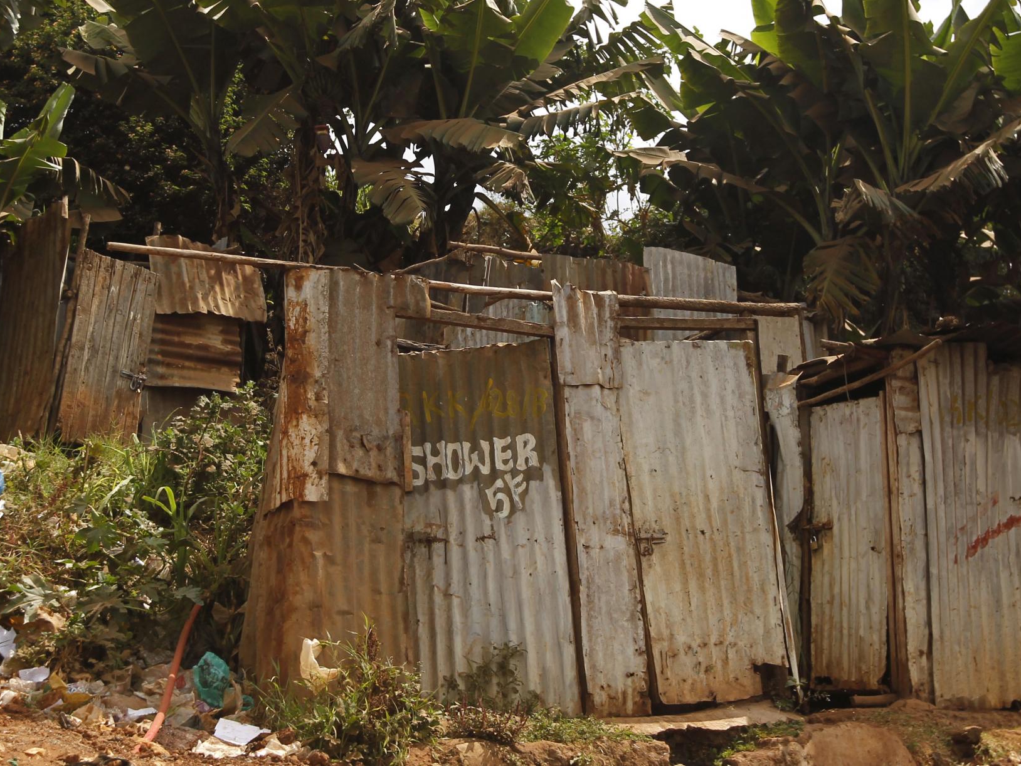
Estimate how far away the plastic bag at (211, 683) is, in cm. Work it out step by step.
Edges: (210, 651), (211, 708)
Physical size ≈ 26.8 cm
Size in the image = √((211 − 210)² + (708 − 651)²) = 57 px
Focal length ≈ 1180 px
Depth = focal length × physical size / size in the image = 1180 × 26.8 / 57 = 554.8 cm
